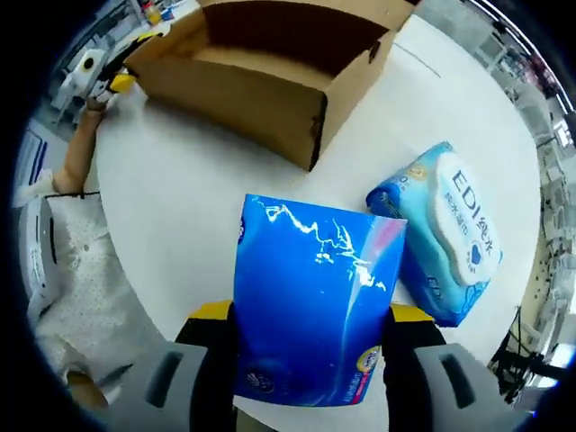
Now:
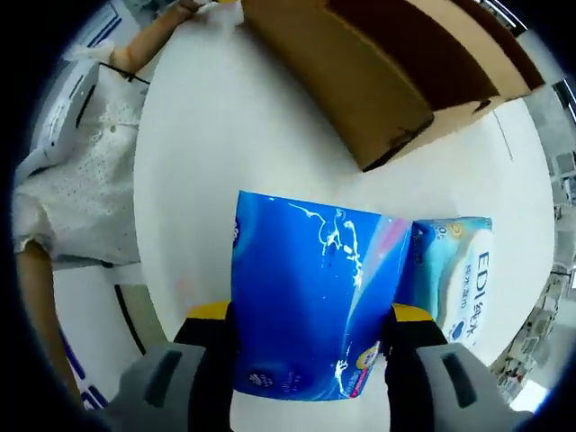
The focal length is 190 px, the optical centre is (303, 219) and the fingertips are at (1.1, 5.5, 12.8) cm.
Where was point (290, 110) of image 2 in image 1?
[219, 152]
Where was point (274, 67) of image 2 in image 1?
[191, 123]
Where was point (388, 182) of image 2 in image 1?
[336, 167]
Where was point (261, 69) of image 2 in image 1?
[182, 131]
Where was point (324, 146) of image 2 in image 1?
[262, 167]
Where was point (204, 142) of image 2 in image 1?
[167, 216]
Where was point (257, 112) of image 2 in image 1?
[195, 168]
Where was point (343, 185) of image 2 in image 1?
[296, 191]
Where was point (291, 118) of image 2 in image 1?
[223, 159]
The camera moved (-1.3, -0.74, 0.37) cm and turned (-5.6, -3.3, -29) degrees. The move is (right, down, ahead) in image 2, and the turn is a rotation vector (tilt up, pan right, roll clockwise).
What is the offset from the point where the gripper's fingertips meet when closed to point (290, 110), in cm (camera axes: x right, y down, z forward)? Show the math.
Match in image 1: (219, 152)
Lens distortion: too large to triangulate
Depth ≈ 14.3 cm
Right of the camera ≈ -1.2 cm
Down from the camera ≈ -9.4 cm
From the fingertips = (right, down, depth) − fingertips = (-1.2, -9.4, 14.3) − (1.1, 5.5, 12.8) = (-2.3, -14.9, 1.5) cm
Between the fingers? no
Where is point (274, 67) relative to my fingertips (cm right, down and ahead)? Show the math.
Match in image 1: (191, 123)
Lens distortion: too large to triangulate
Depth ≈ 14.3 cm
Right of the camera ≈ -2.9 cm
Down from the camera ≈ -15.2 cm
From the fingertips = (right, down, depth) − fingertips = (-2.9, -15.2, 14.3) − (1.1, 5.5, 12.8) = (-4.0, -20.7, 1.5) cm
Between the fingers? no
